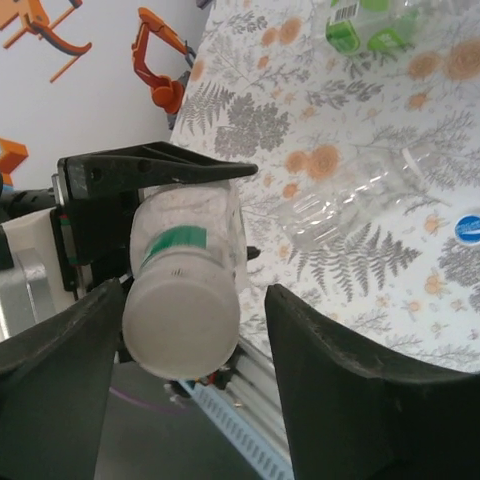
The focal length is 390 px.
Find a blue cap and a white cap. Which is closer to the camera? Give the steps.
Blue cap: at (475, 228), depth: about 33.6 cm
White cap: at (180, 325), depth: about 12.8 cm
Comparison: 12.8 < 33.6
Answer: white cap
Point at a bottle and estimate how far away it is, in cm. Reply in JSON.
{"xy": [185, 225], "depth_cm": 18.0}
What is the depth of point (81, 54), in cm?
69.6
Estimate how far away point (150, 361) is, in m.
0.13
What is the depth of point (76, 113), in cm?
72.3
